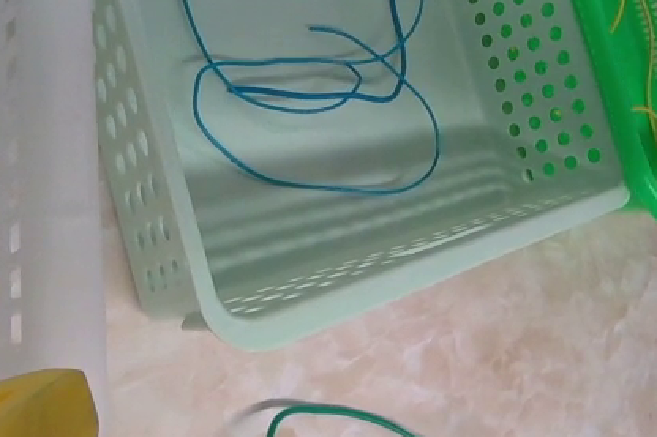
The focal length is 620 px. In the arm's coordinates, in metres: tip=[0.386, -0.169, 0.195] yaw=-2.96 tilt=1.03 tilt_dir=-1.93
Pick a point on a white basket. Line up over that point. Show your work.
White basket: pixel (274, 261)
Going straight down, the gripper lands at: (77, 407)
Error right in the image ≈ 0.071 m
Error up in the image ≈ 0.064 m
Image right, in the arm's axes = (cos(yaw), sin(yaw)) = (cos(-2.96), sin(-2.96)) = (-0.984, -0.181)
Image up, in the arm's axes = (-sin(yaw), cos(yaw)) = (0.181, -0.984)
Move = error right × image right + error up × image up = 0.071 × (-0.984, -0.181) + 0.064 × (0.181, -0.984) = (-0.058, -0.076) m
Target = tip + move = (0.386, -0.169) + (-0.058, -0.076) = (0.328, -0.245) m
Distance to move = √((-0.058)² + (-0.076)²) = 0.096 m
Lined up before moving (within 0.02 m)? 0.096 ≥ 0.02, so no
